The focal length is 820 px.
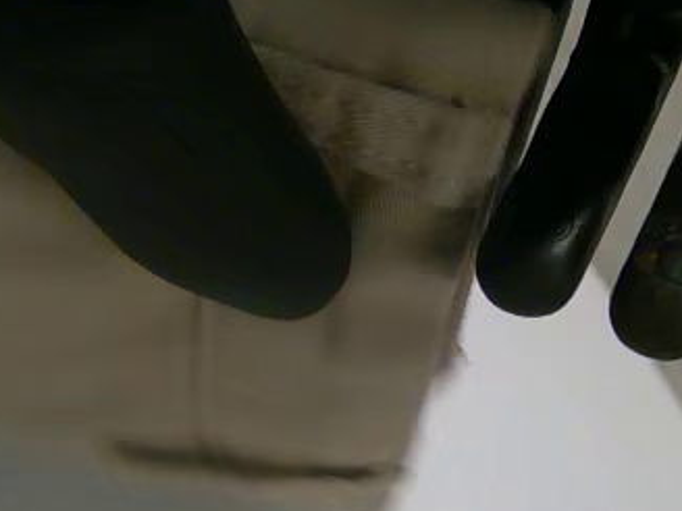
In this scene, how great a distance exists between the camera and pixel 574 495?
0.397 metres

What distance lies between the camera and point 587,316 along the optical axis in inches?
21.59

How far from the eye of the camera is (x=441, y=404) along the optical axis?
35.0cm

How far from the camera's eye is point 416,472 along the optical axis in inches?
12.21

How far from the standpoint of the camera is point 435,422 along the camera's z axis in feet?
1.113

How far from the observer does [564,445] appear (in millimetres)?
418

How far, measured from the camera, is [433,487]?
313 mm
